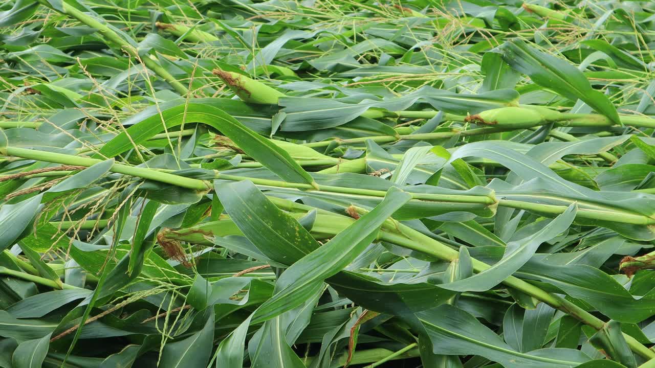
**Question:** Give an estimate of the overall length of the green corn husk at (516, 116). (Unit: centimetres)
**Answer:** 23.8 cm.

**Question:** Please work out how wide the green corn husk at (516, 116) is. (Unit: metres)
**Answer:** 0.054 m.

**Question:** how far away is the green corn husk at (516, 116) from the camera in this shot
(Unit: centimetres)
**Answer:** 216.5 cm.

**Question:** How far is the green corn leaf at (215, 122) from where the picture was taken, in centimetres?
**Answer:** 174.7 cm.

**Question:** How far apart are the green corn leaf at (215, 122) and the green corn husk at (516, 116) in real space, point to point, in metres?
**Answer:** 0.794 m.

